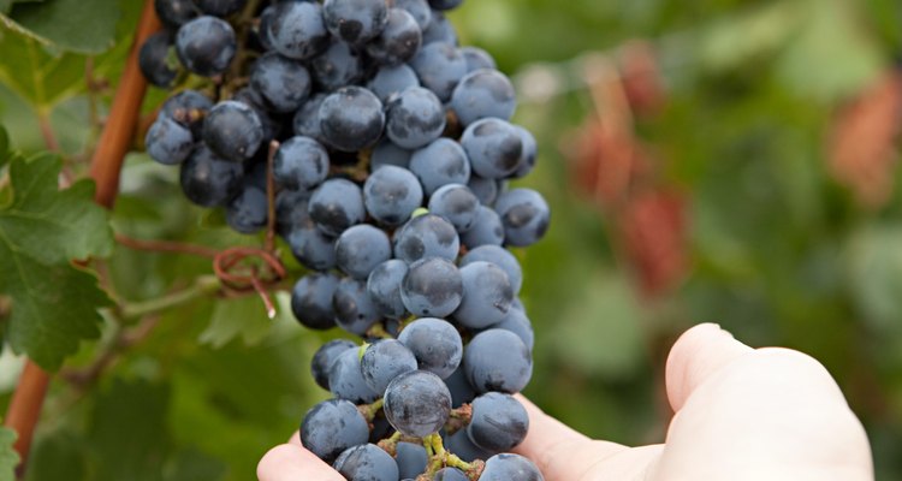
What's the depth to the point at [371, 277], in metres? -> 0.37
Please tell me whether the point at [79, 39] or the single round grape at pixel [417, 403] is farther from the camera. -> point at [79, 39]
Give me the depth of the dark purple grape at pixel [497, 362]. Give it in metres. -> 0.36
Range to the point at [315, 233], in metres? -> 0.39
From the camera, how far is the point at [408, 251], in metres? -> 0.37
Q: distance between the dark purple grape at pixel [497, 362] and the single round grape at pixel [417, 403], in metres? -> 0.03
